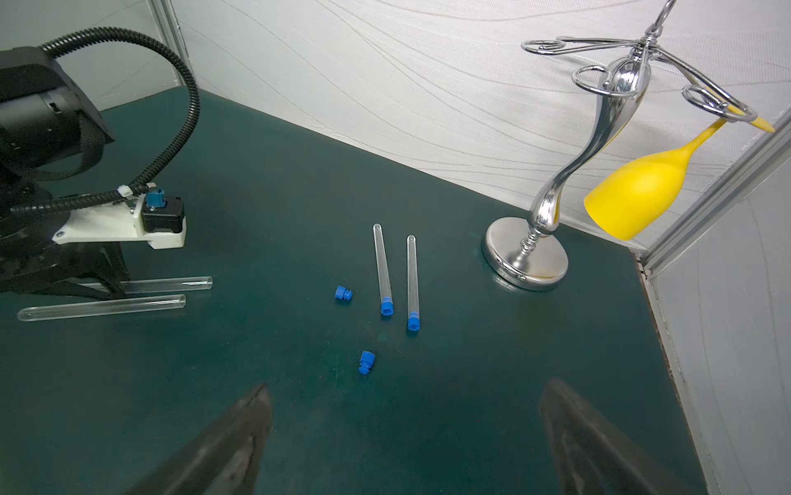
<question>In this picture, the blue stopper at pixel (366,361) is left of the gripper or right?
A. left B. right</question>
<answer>A</answer>
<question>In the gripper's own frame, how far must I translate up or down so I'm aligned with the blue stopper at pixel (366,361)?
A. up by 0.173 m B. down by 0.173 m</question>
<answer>B</answer>
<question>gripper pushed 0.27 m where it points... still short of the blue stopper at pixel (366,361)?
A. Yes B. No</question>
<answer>B</answer>
